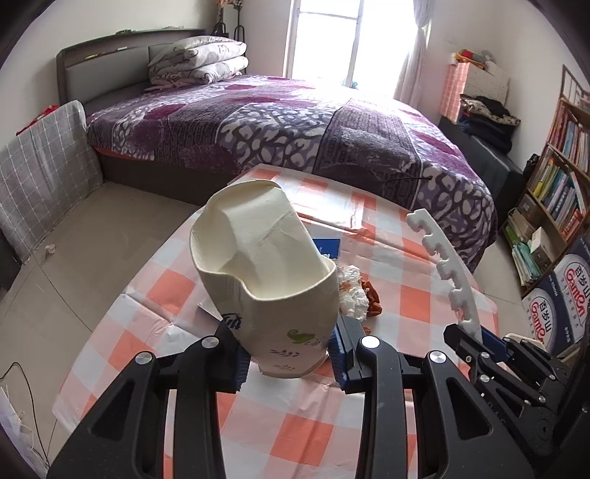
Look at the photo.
In the comparison between the crushed cream paper cup at (266, 273) and the checked table at (295, 435), the closer to the camera is the crushed cream paper cup.
In camera coordinates, the spot at (108, 156) has a depth of 0.77m.
The spot at (318, 134) lies at roughly 0.52m from the camera.
In the real scene, the crushed cream paper cup at (266, 273) and the checked table at (295, 435) are separated by 0.22m, point to point.
The spot at (322, 149) sits 0.51m from the camera.
Along the camera's viewing axis, the spot at (404, 199) is 0.50m out.
From the camera's viewpoint, the farther of the spot at (272, 370) and the spot at (153, 327) is the spot at (153, 327).
